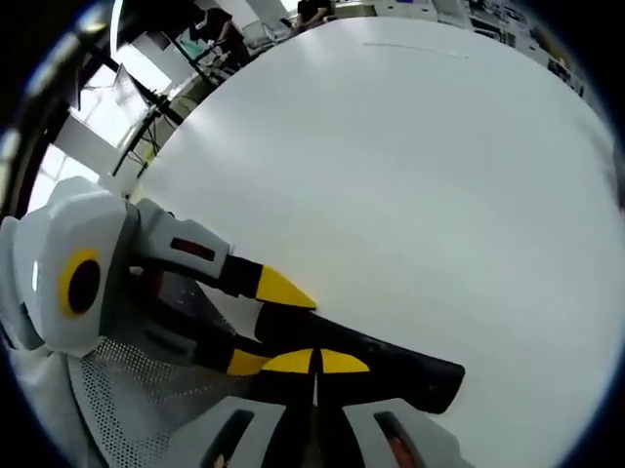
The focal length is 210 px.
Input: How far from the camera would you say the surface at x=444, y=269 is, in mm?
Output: 122 mm.
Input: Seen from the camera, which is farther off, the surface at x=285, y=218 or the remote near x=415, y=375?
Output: The surface at x=285, y=218.
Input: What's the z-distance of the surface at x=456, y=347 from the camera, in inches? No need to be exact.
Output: 4 in.
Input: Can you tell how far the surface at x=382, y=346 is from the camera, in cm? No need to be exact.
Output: 11 cm.
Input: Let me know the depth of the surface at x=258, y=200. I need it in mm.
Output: 200 mm.
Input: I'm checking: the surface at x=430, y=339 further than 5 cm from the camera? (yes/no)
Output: Yes.
